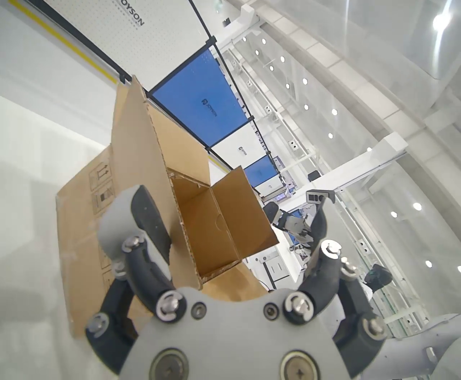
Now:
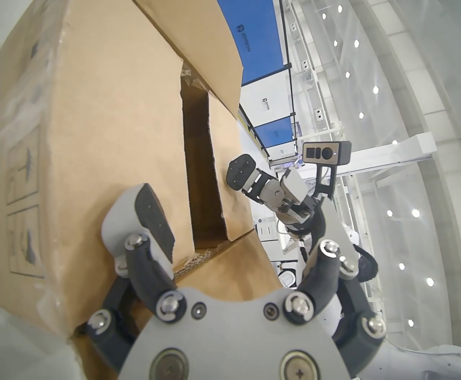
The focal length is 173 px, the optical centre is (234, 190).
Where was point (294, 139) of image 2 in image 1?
[278, 172]
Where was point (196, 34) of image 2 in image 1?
[170, 152]
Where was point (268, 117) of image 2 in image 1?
[248, 161]
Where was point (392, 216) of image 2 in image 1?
[397, 216]
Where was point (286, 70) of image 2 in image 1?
[251, 121]
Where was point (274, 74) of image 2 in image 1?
[242, 127]
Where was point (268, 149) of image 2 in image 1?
[256, 187]
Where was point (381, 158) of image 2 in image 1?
[362, 166]
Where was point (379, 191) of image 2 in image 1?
[375, 196]
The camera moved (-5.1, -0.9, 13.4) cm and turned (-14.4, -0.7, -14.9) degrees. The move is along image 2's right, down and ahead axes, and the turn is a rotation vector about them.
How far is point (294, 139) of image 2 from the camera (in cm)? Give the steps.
Match in image 1: (278, 172)
Lens distortion: small
Without the rotation = (278, 172) rotated by (14.4, 0.7, 14.9) degrees = (292, 140)
Disparity in x = 292 - 294 = -2 px, too small to triangulate
Estimated depth ≈ 535.7 cm
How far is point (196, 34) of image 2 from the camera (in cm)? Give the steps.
Match in image 1: (170, 152)
Lens distortion: too large to triangulate
Estimated depth ≈ 21.1 cm
